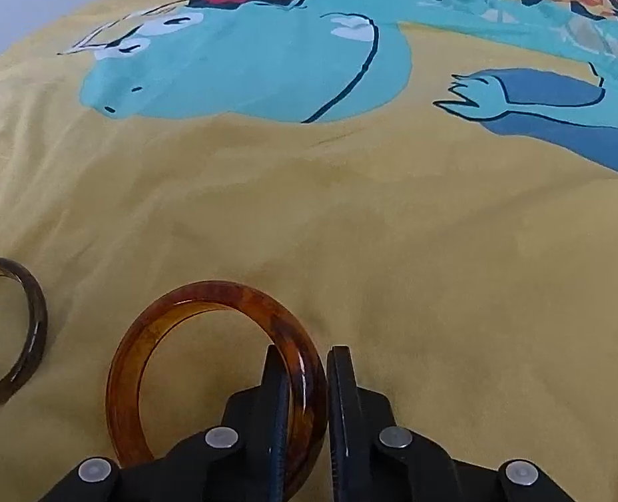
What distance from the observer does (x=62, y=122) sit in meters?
0.282

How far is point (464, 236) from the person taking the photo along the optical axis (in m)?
0.169

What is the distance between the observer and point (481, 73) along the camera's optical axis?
0.895ft

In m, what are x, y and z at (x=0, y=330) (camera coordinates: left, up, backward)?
(0.150, -0.038, -0.156)

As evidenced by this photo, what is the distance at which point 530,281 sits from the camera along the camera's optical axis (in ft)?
0.492

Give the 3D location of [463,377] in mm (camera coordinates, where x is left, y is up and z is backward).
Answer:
(-53, -43, -129)

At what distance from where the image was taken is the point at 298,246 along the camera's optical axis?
0.569 feet

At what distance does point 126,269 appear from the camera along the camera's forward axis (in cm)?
17.2

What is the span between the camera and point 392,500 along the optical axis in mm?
63

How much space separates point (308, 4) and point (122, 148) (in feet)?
1.053

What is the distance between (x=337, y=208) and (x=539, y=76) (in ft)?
0.734

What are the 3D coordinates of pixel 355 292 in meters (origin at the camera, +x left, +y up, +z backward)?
(-0.018, -0.016, -0.157)

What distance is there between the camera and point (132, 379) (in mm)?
123

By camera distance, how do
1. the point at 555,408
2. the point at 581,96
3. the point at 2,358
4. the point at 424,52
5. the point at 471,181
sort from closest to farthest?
the point at 555,408 → the point at 2,358 → the point at 471,181 → the point at 581,96 → the point at 424,52

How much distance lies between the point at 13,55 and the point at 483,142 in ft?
2.477

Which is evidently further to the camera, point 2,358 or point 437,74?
point 437,74

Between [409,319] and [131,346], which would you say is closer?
[131,346]

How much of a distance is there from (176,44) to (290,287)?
1.113 ft

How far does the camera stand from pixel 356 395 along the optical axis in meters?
0.094

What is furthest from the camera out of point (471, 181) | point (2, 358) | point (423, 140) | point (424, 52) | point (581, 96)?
point (424, 52)

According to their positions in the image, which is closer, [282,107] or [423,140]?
[423,140]

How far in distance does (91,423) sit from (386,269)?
0.130 m

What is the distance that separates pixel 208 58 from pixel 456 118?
224mm
